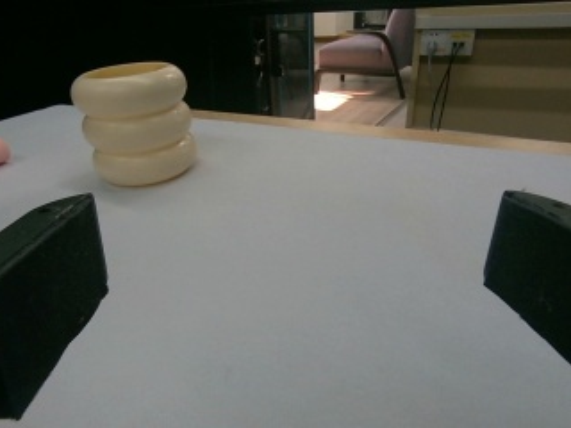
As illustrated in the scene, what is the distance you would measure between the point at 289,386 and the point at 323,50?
11.471 ft

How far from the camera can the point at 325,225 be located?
286 mm

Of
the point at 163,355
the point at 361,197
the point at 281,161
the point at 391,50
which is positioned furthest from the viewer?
the point at 391,50

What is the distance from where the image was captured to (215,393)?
169 mm

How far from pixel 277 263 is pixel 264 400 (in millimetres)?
97

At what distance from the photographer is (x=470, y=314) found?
20.1cm

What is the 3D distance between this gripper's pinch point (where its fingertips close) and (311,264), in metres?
0.136

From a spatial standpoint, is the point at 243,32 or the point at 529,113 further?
the point at 243,32

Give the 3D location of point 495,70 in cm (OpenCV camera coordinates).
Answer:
(70.7, -48.6, 133.9)

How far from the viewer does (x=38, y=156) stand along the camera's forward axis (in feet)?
1.491

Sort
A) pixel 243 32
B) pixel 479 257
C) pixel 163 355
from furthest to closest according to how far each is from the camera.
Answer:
pixel 243 32, pixel 479 257, pixel 163 355

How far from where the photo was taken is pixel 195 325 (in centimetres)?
20.5

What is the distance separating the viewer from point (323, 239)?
26.9cm

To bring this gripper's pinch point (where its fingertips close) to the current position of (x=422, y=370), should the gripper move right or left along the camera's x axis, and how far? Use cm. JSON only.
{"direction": "right", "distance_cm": 5.7}

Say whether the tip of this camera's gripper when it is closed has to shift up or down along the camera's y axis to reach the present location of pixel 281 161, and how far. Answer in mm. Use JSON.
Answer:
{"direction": "up", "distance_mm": 60}

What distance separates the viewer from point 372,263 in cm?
24.3

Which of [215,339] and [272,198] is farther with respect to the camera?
[272,198]

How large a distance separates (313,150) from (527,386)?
30.0cm

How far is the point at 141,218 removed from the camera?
0.310m

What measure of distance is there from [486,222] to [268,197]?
16.5 cm

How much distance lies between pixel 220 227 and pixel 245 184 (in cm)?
7.4

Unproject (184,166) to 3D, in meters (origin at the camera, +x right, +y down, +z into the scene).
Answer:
(-0.098, -0.046, 0.373)

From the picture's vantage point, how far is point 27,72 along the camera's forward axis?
0.906 metres

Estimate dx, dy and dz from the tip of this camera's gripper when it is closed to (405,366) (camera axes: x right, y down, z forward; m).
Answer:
(0.050, 0.062, 0.064)

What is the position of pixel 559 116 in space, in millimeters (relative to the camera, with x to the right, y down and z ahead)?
(901, -321, 1314)

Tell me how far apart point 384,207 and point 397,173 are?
2.59 inches

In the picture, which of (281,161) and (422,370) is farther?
(281,161)
